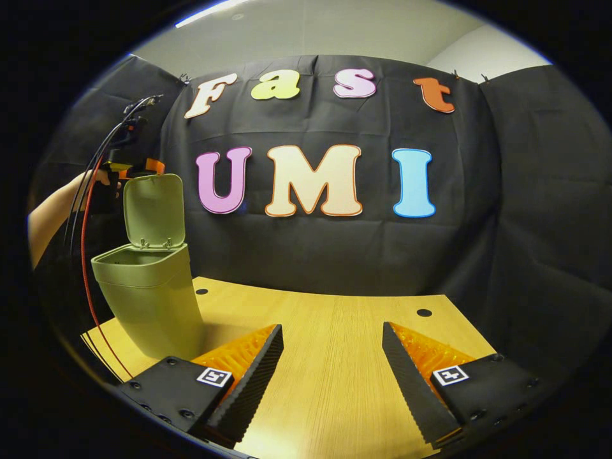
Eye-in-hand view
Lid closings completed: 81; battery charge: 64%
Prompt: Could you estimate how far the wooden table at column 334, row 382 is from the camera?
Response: Close to 32.0cm.

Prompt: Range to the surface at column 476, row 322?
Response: About 69.1cm.

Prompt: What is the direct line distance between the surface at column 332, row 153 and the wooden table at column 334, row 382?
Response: Best guess: 83.8cm.

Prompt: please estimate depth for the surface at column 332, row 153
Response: About 75.0cm.

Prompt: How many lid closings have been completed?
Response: 81 lid closings have been completed.

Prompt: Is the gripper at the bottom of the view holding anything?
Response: No, its jaws are open with nothing between them.

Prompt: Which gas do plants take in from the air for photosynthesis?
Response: Carbon dioxide

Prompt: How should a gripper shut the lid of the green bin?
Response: Push the raised lid gently forward and down from behind, without tipping the bin over.

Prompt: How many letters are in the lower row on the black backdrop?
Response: Three letters

